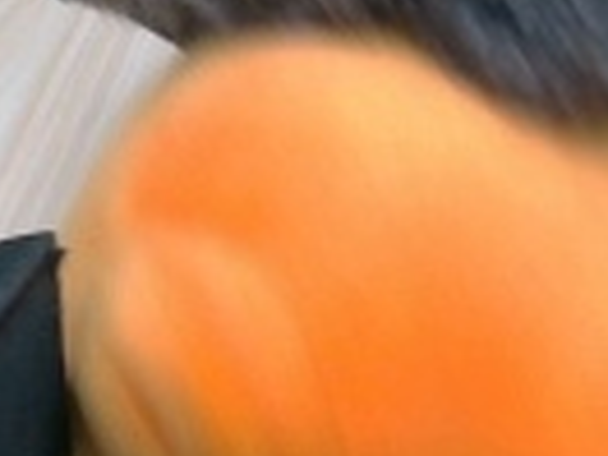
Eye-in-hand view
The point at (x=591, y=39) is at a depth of 10.5 centimetres.
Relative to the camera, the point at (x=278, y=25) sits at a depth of 11.7 centimetres.
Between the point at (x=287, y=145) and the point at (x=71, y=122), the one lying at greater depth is the point at (x=71, y=122).
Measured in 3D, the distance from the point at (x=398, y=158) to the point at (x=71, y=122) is 18.8 centimetres.
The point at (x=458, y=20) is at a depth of 10.8 centimetres.
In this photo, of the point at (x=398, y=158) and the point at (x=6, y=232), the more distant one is the point at (x=6, y=232).
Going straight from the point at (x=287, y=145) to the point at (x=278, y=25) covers 1.7 centimetres.
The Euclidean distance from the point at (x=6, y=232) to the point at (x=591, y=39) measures 17.5 centimetres.
